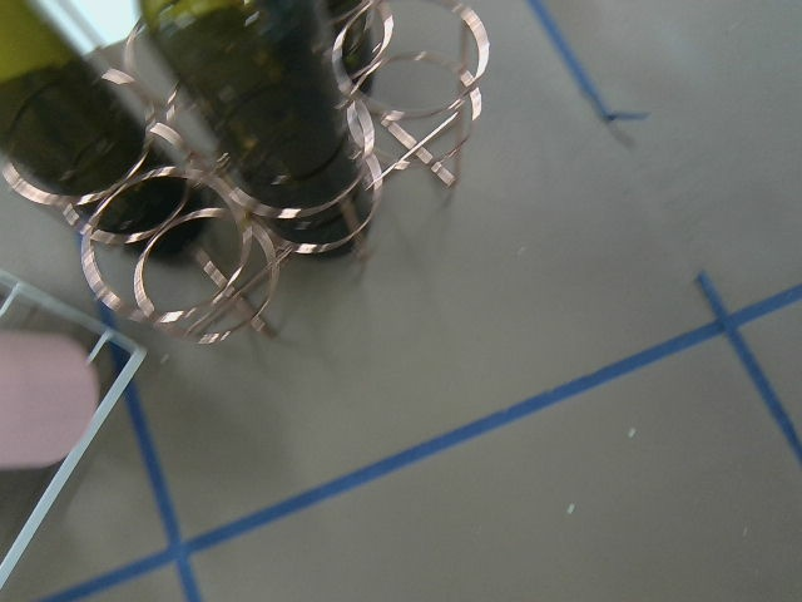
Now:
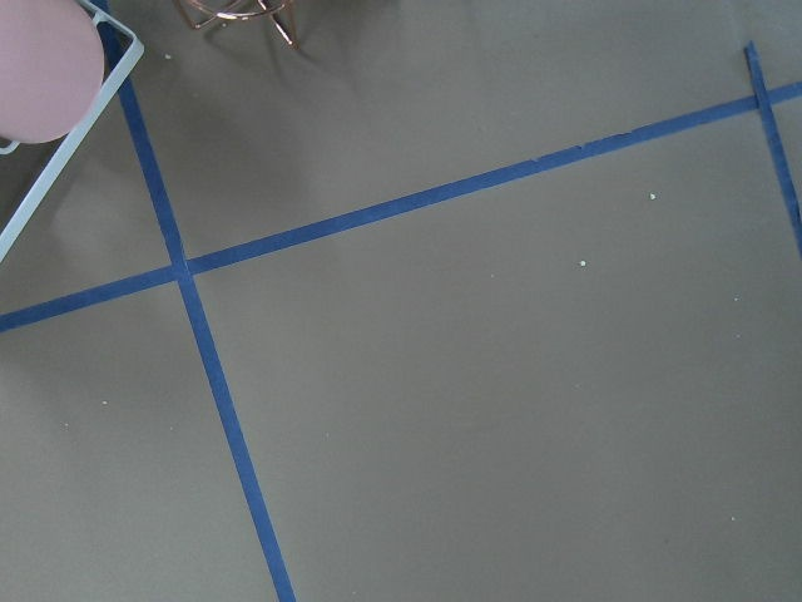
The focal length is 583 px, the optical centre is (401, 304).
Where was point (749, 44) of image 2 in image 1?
[702, 272]
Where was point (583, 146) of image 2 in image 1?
[551, 390]
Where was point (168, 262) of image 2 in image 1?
[166, 545]
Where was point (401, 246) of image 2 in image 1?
[383, 509]
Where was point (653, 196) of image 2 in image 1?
[632, 433]
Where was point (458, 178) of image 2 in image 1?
[432, 436]
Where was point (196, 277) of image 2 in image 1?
[192, 556]
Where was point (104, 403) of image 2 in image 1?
out of view
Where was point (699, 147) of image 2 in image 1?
[670, 377]
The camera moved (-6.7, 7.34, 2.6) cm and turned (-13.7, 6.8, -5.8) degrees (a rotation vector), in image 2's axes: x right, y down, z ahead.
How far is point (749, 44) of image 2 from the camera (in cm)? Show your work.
Same point in image 1: (702, 272)
Lens distortion: small
With the camera's turn undone = (702, 272) rotated by (13.7, -6.8, 5.8) degrees = (636, 161)
Shift in y = 161 - 44 = 117 px
Pixels from centre = 161 - 304 = -143 px
Depth = (focal length × move down - pixels from centre × move ahead) / shift = (583 × 7.34 - (-143) × 2.6) / 117 = (4279.22 - (-371.8)) / 117 = 4651.02 / 117 = 39.8 cm
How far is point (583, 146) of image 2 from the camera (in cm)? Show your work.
Same point in image 1: (551, 390)
Lens distortion: small
With the camera's turn undone = (551, 390) rotated by (13.7, -6.8, 5.8) degrees = (476, 260)
Shift in y = 260 - 146 = 114 px
Pixels from centre = 260 - 304 = -44 px
Depth = (focal length × move down - pixels from centre × move ahead) / shift = (583 × 7.34 - (-44) × 2.6) / 114 = (4279.22 - (-114.4)) / 114 = 4393.62 / 114 = 38.5 cm
